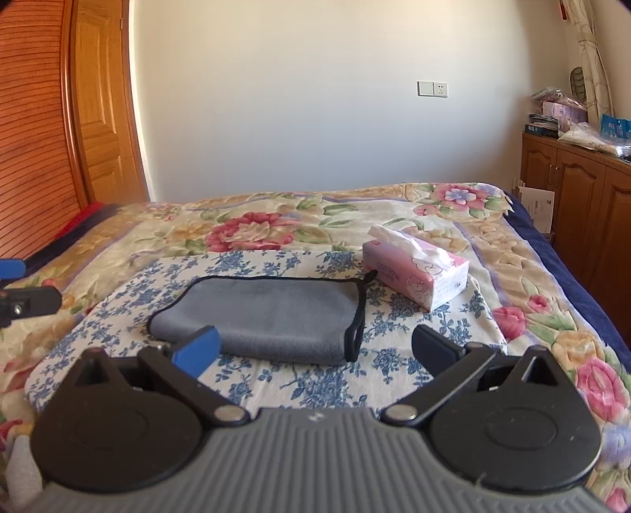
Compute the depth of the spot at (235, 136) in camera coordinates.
Approximately 65.0in
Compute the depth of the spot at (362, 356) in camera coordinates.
Approximately 12.8in
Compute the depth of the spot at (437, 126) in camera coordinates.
Approximately 56.6in
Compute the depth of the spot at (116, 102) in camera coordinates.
Approximately 55.5in
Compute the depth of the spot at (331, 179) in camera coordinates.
Approximately 66.8in
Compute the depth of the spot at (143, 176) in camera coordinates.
Approximately 70.5in
